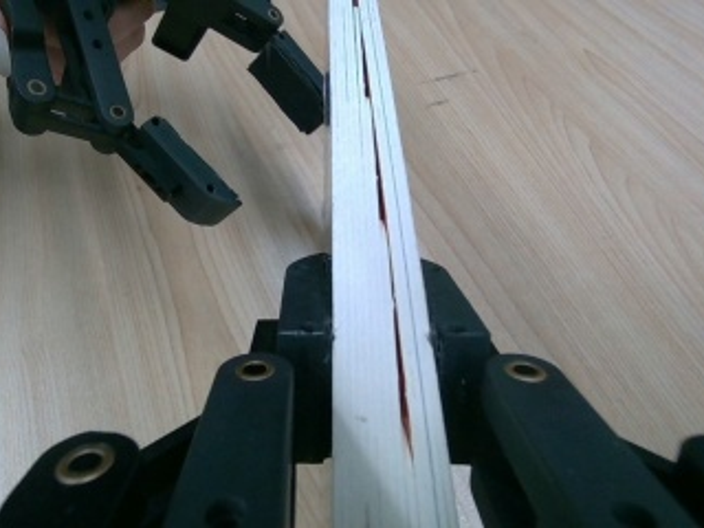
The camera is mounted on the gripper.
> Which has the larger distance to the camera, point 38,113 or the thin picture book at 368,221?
Farther: point 38,113
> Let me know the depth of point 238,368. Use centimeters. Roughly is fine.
Estimated at 7 cm.
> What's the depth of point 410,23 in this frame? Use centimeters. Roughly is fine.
About 34 cm from the camera.
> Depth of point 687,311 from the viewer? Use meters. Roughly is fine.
Close to 0.22 m.
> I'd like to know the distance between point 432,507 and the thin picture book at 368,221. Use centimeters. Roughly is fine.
They're about 6 cm apart.
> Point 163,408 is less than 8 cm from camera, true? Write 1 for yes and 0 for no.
0
